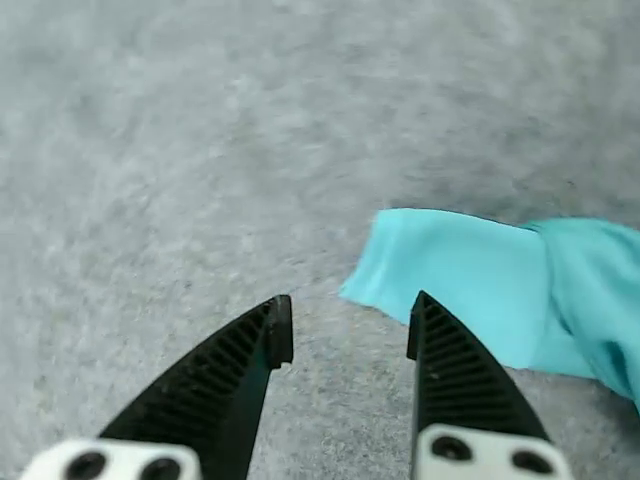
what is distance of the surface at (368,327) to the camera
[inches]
9.6 inches.
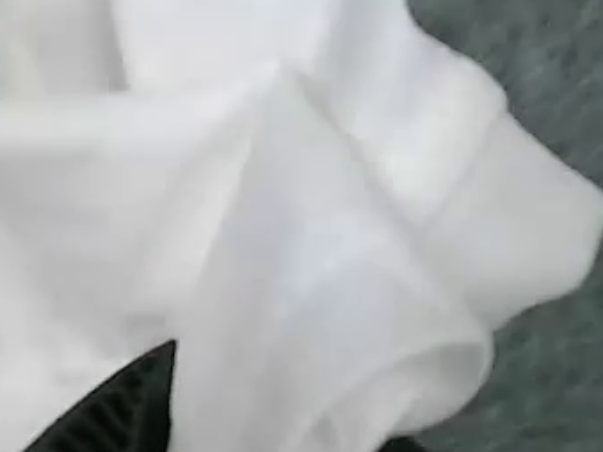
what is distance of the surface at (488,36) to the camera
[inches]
6.3 inches.
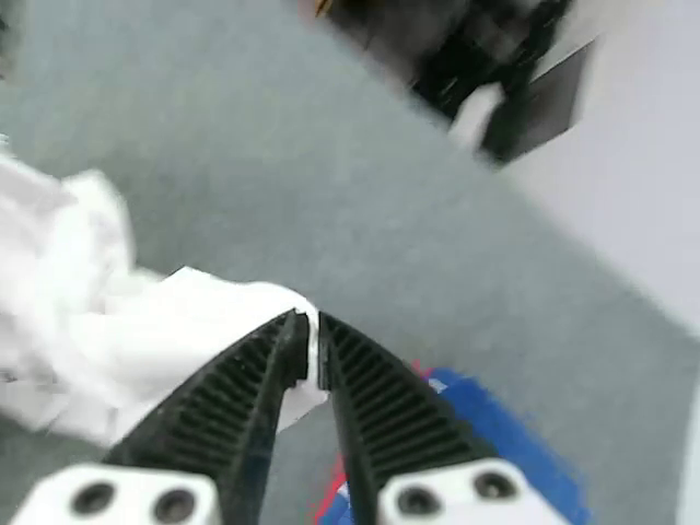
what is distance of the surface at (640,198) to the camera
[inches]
34.9 inches.
